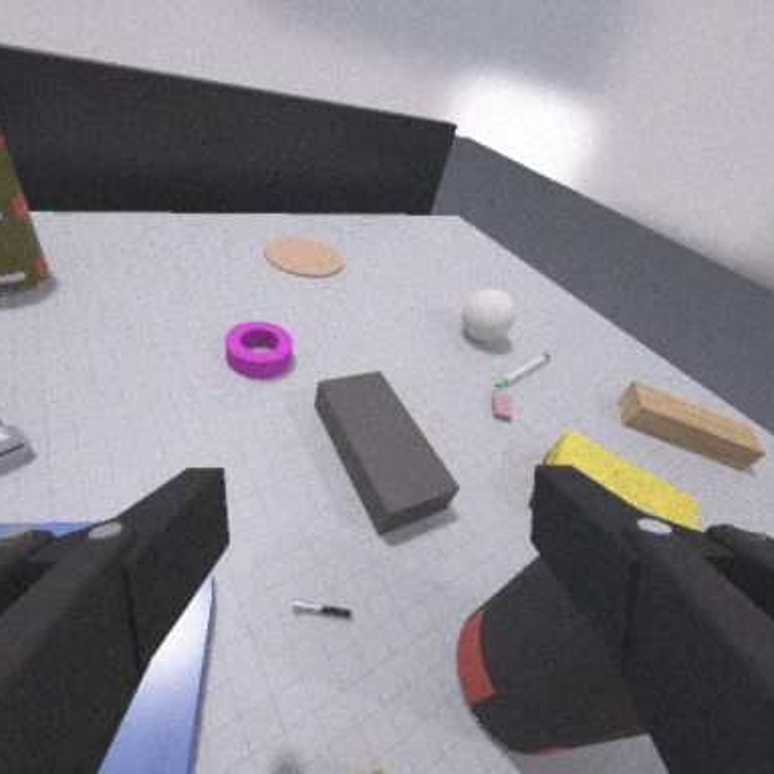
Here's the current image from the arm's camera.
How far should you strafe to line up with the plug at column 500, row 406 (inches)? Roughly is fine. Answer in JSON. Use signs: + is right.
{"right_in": 4}

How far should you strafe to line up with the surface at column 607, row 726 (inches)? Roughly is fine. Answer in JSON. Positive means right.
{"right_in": 3}

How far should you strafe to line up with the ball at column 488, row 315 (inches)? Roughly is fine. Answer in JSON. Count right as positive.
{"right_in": 4}

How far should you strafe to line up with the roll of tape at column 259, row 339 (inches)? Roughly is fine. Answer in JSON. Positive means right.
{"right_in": -4}

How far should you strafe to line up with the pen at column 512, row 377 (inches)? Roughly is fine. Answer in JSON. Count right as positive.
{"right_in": 5}

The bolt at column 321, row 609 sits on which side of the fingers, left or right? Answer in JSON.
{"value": "left"}

